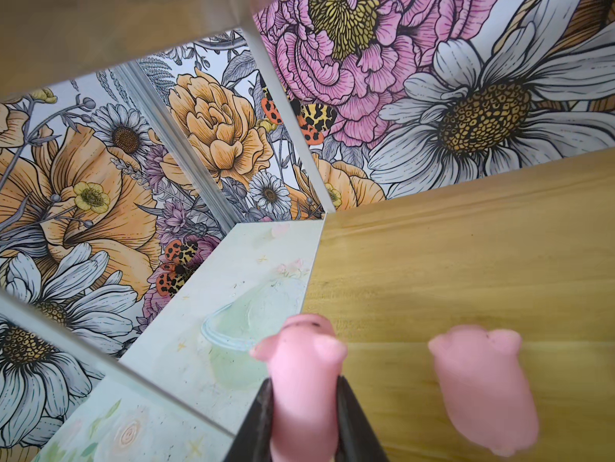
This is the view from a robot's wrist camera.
1. Estimate the distance between the camera and the point at (511, 228). Use inches. No need to be exact. Reply in plain English.
The depth is 7 inches.
2. Camera distance of the point at (364, 239)? Use inches. No need to be exact. Reply in plain English.
Roughly 9 inches.
3. how far the point at (511, 228) from the point at (414, 233)
Use inches. No need to be exact. Reply in plain English.
Roughly 2 inches in a straight line.
4. Let me know the depth of the point at (98, 422). Use inches. No need to be exact. Reply in plain English.
It's 16 inches away.
5. For this image, determine the depth of the point at (510, 235). Use inches. No need to be exact. Reply in plain English.
Looks like 6 inches.
6. what is distance of the point at (539, 206) to the camera
Use inches. No need to be exact. Reply in plain English.
Maybe 7 inches.
7. Can you tell how far the point at (557, 154) is from the camera? Use inches. No need to be exact. Reply in plain English.
Maybe 13 inches.
